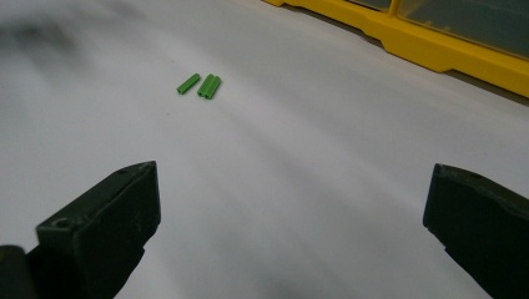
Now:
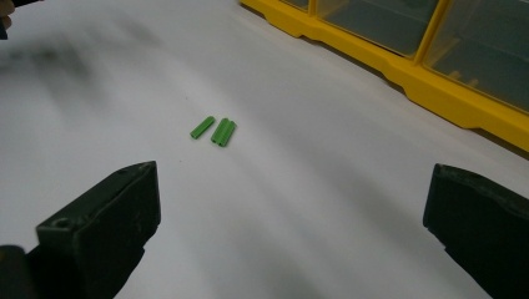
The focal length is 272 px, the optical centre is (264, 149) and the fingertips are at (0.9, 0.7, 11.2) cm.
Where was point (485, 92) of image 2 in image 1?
[461, 36]
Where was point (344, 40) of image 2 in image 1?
[324, 1]
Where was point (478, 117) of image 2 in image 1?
[453, 60]
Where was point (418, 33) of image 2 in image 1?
out of view
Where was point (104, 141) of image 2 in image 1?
[90, 102]
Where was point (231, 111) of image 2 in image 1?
[215, 68]
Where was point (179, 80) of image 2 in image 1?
[163, 47]
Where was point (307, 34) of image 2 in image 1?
[288, 1]
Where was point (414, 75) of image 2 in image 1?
[391, 25]
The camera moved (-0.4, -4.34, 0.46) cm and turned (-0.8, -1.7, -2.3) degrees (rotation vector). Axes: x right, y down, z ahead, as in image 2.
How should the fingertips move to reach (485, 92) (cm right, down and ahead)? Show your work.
Match in image 1: (461, 36)
Lens distortion: small
Corrected for the turn = (461, 36) rotated by (0.8, 1.7, 2.3) degrees = (479, 37)
Disparity in y = 37 - 92 = -55 px
Pixels from centre = 37 - 149 = -112 px
Depth = (focal length * move down - pixels from centre * move ahead) / disparity = (272 * (-4.34) - (-112) * 0.46) / (-55) = (-1180.48 - (-51.52)) / (-55) = -1128.96 / (-55) = 20.5 cm
Right of the camera ~ 16.9 cm
Down from the camera ~ -4.3 cm
From the fingertips = (right, down, depth) - fingertips = (16.9, -4.3, 20.5) - (0.9, 0.7, 11.2) = (16.0, -5.0, 9.3) cm
Is that point where the fingertips would close? no
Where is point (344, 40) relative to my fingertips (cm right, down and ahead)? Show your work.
Match in image 1: (324, 1)
Lens distortion: small
Corrected for the turn = (324, 1) rotated by (0.8, 1.7, 2.3) degrees = (339, -2)
Disparity in y = -2 - 40 = -42 px
Pixels from centre = -2 - 149 = -151 px
Depth = (focal length * move down - pixels from centre * move ahead) / disparity = (272 * (-4.34) - (-151) * 0.46) / (-42) = (-1180.48 - (-69.46)) / (-42) = -1111.02 / (-42) = 26.5 cm
Right of the camera = (x - centre x) * depth / focal length = (344 - 264) * 26.5 / 272 = 7.8 cm
Down from the camera = (y - centre y) * depth / focal length = (40 - 149) * 26.5 / 272 = -10.6 cm
From the fingertips = (right, down, depth) - fingertips = (7.8, -10.6, 26.5) - (0.9, 0.7, 11.2) = (6.9, -11.3, 15.3) cm
Is that point where the fingertips would close? no
